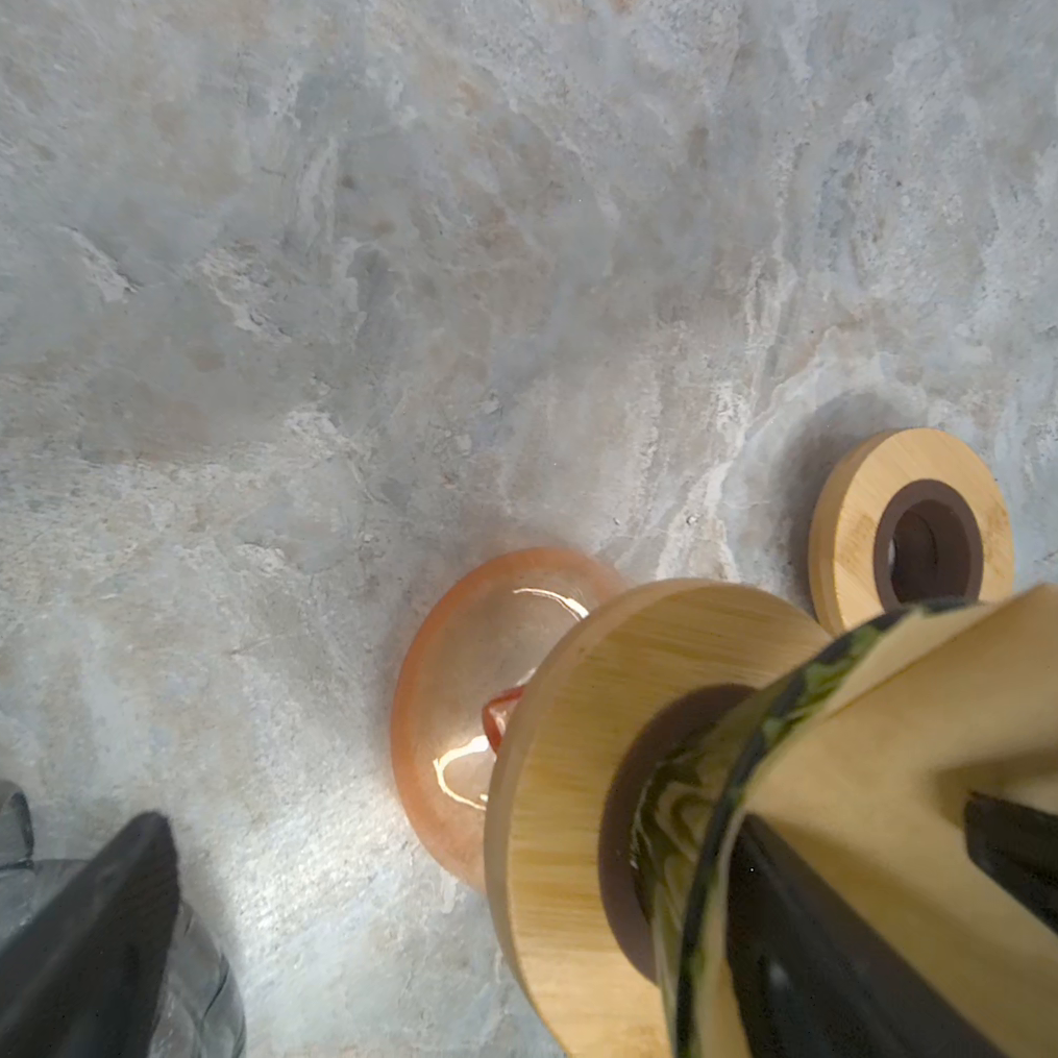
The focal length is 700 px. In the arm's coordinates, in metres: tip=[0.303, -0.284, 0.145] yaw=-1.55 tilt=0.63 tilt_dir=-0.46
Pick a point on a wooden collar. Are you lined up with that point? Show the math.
Wooden collar: at (574, 749)
Spot straight below the gripper: (309, 656)
Offset right in the picture ~ 0.039 m
Offset up in the picture ~ -0.001 m
Picture right, in the arm's axes = (cos(yaw), sin(yaw)) = (cos(-1.55), sin(-1.55)) = (0.021, -1.000)
Picture up, in the arm's axes = (-sin(yaw), cos(yaw)) = (1.000, 0.021)
Move = offset right * picture right + offset up * picture up = 0.039 * (0.021, -1.000) + (-0.001) * (1.000, 0.021) = (0.000, -0.039) m
Goal = tip + move = (0.303, -0.284) + (0.000, -0.039) = (0.303, -0.323) m
Length of the move = sqrt(0.000**2 + (-0.039)**2) = 0.039 m
Lined up (within 0.02 m)? 0.039 >= 0.02, so no
